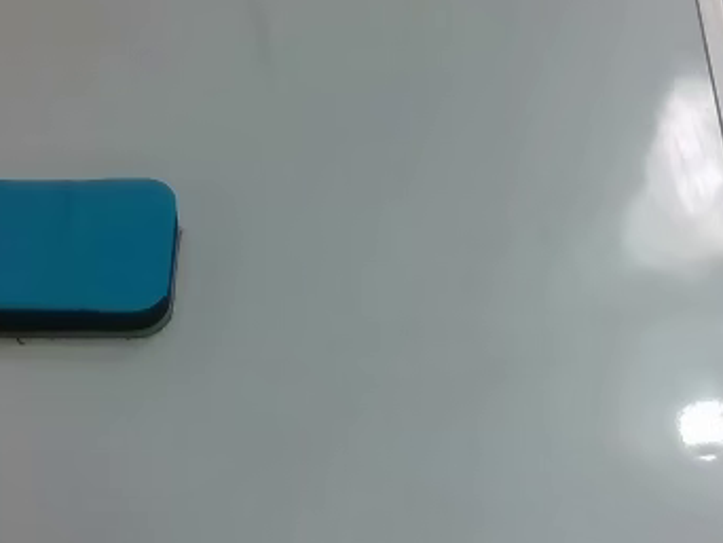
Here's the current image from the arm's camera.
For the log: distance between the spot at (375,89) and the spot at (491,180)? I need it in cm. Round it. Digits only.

6

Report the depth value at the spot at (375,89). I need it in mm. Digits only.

453

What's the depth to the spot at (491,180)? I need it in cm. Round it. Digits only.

43

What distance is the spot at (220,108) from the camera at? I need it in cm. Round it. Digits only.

44

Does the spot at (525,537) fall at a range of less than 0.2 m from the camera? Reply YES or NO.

NO

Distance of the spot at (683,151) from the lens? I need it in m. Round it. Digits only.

0.45

